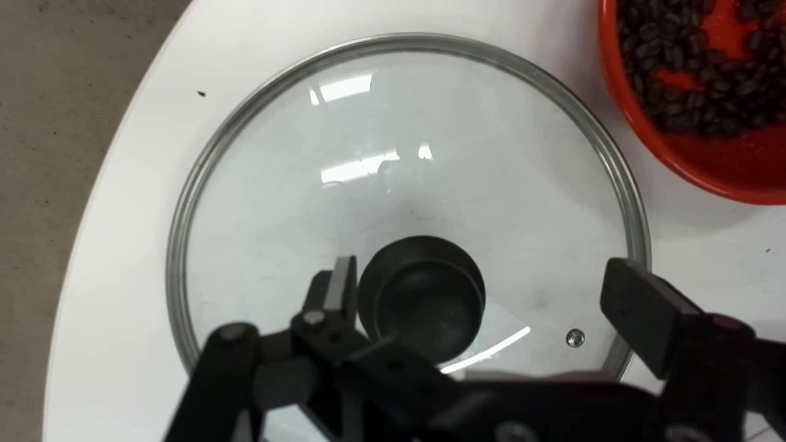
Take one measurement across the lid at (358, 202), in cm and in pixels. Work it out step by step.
Real size ≈ 23.6 cm
Edge pixels: (180, 200), (642, 207)
Apparent size = √((642 - 180)² + (207 - 200)²) = 462 px
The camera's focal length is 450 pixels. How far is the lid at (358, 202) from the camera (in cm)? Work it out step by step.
Depth = focal length · real size / apparent size = 450 · 23.6 / 462 = 23.0 cm
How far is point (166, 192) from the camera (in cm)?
22.4
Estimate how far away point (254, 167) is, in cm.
22.4
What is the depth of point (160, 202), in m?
0.22
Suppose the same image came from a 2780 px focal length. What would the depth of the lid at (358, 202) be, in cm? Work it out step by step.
Depth = focal length · real size / apparent size = 2780 · 23.6 / 462 = 142.0 cm
